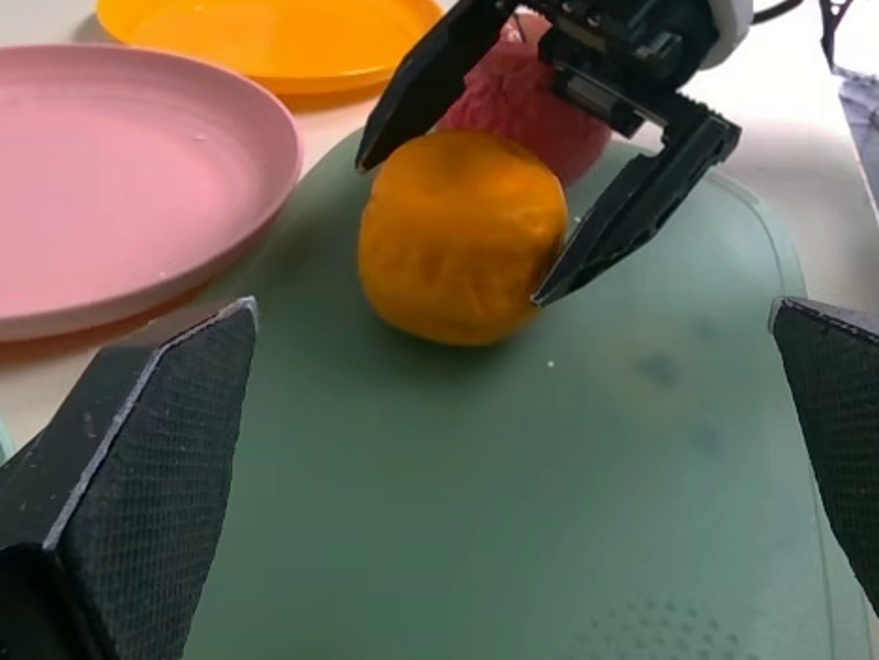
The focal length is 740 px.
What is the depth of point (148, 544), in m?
0.069
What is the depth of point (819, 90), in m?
0.472
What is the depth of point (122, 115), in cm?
33.5
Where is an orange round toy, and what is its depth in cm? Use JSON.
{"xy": [467, 214], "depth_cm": 21.2}
